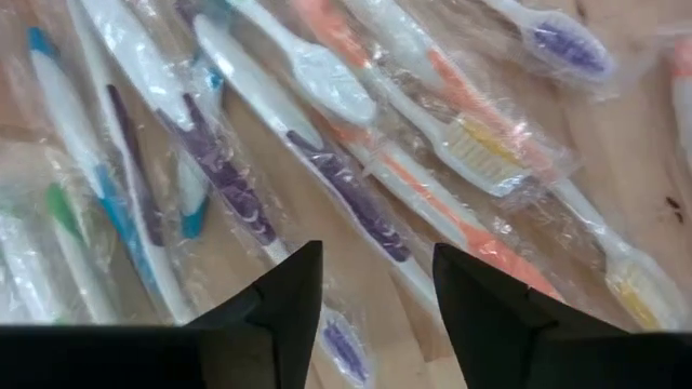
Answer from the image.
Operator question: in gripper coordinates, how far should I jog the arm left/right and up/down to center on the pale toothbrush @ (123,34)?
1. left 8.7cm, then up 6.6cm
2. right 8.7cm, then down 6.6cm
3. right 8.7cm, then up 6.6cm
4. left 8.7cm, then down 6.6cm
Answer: 1
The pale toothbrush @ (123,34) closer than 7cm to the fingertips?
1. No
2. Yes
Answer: 1
